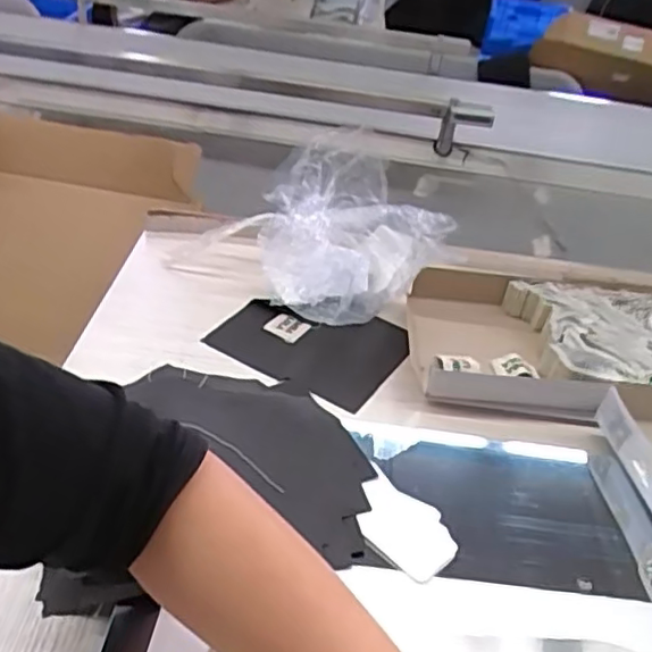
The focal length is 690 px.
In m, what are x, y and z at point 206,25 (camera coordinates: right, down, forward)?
(-0.238, -0.596, 1.376)

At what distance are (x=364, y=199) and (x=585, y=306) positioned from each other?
26.4 centimetres

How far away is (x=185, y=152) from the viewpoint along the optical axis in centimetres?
87.6

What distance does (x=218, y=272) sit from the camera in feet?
2.412

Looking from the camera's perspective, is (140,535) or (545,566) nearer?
(140,535)

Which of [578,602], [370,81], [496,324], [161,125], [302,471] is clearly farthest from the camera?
[370,81]

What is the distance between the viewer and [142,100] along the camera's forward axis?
3.567 ft

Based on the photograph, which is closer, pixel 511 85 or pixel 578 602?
pixel 578 602

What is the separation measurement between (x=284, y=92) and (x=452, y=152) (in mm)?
310

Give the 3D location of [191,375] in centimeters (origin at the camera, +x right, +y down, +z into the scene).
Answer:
(-11.1, 4.1, 57.3)

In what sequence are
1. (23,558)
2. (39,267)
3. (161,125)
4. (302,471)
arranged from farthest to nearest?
1. (161,125)
2. (39,267)
3. (302,471)
4. (23,558)

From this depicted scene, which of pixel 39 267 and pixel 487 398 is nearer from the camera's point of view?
pixel 487 398

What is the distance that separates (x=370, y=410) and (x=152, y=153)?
0.469 metres

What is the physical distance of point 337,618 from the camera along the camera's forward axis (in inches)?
12.36

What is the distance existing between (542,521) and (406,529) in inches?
4.12

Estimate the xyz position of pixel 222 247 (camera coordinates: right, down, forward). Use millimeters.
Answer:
(-113, -86, 752)

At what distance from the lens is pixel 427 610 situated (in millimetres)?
431

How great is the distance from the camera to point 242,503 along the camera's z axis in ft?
1.094

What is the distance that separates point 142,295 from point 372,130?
0.640 m

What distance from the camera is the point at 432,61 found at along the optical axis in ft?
5.534

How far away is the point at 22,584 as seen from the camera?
43.4 cm

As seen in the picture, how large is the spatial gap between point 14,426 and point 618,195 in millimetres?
1121

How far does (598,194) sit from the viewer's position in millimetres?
1168
